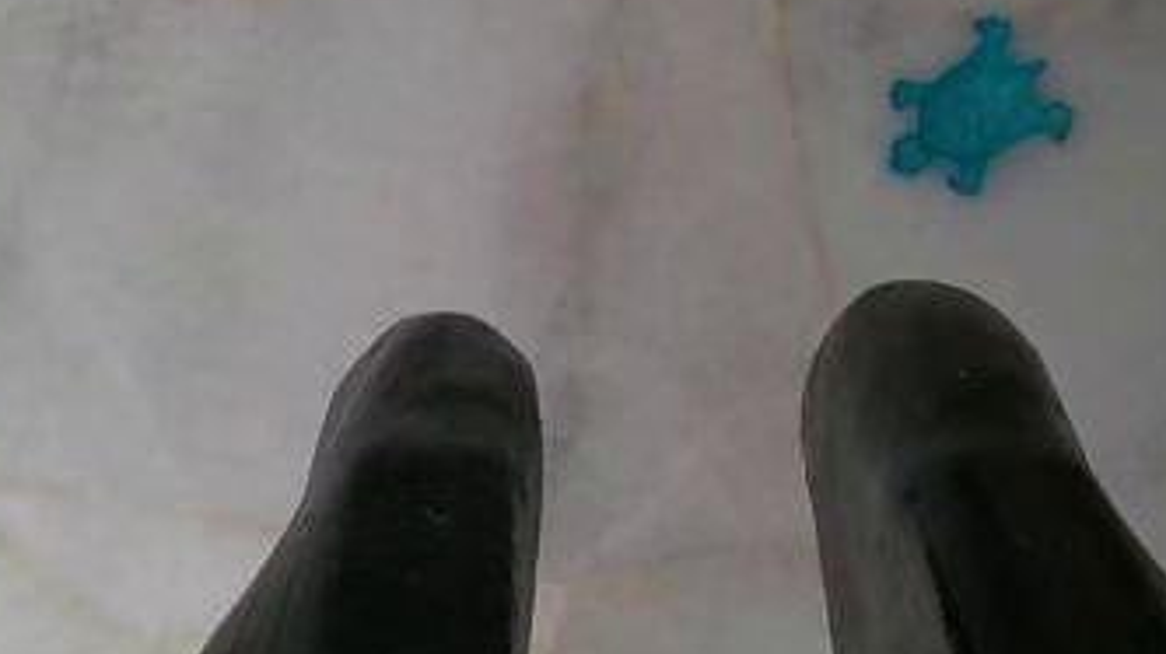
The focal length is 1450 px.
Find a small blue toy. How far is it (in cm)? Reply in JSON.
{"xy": [975, 106], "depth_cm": 69.5}
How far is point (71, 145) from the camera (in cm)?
68.1
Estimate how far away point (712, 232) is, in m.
0.69
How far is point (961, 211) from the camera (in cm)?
69.8
